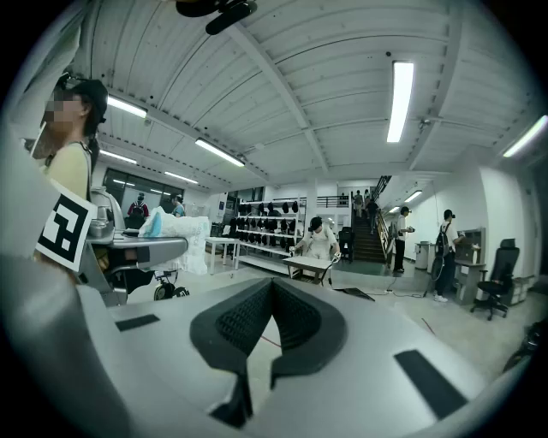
nearer of pixel column 172, row 293 and pixel column 229, row 269:
pixel column 172, row 293
pixel column 202, row 130 range from camera (feet):
6.8
pixel column 226, row 109 vs pixel column 194, row 157 nearer:
pixel column 226, row 109
pixel column 295, row 237 distance from lens (feet):
9.0
range to pixel column 169, row 178 (feet):
14.4
